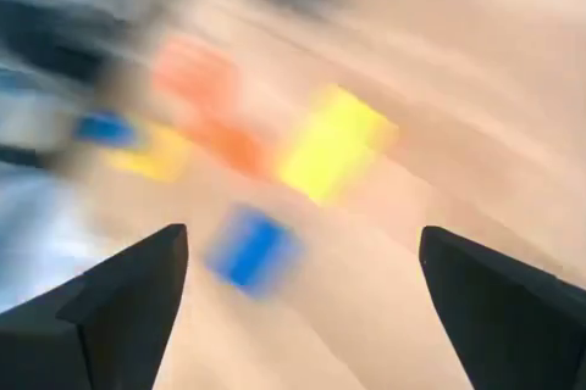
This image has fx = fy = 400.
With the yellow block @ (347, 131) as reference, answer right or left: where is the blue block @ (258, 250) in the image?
left
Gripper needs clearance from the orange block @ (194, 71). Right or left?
right
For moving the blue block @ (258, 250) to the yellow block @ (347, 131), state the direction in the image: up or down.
up
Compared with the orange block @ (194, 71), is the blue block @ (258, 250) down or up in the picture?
down
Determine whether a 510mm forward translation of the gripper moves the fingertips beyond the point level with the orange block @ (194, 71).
yes
